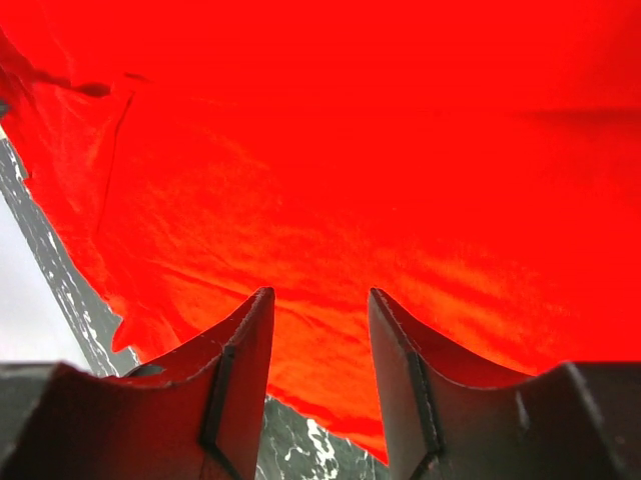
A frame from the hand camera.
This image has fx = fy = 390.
The fingertips would come level with the red cloth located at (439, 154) after a forward move of 5.3 centimetres.
To be in line with the red cloth, the fingertips should slide 5.0 centimetres to the right.
